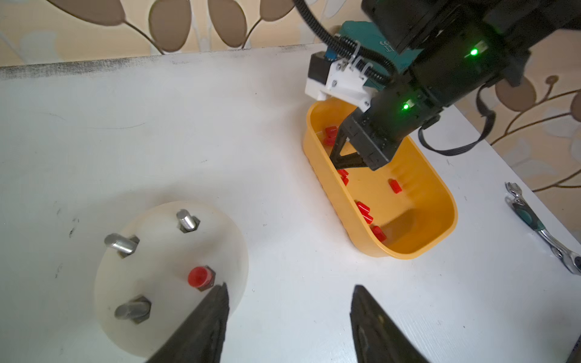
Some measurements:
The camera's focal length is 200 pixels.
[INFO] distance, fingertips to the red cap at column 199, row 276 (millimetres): 63
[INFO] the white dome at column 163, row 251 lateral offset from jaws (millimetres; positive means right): -87
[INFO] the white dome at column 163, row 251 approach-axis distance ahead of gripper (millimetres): 42
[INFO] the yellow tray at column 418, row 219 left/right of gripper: right
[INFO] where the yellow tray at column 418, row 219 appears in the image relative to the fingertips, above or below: above
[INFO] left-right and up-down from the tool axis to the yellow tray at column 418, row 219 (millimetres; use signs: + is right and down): 209, 113
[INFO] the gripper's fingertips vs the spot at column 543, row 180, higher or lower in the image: lower
